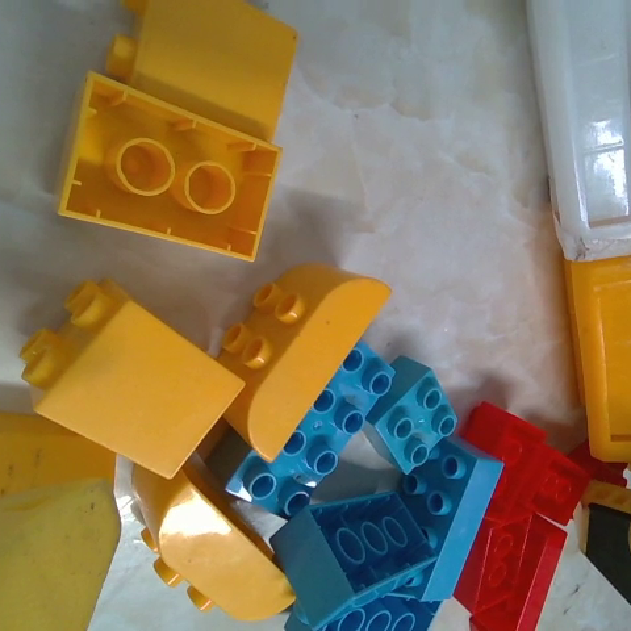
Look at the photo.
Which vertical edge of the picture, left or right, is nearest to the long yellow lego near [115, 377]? left
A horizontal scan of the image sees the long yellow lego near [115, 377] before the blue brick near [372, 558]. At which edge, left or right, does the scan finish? right
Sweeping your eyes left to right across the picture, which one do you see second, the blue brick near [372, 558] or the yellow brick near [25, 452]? the blue brick
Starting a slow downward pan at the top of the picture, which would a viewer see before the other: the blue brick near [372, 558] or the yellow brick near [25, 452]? the yellow brick
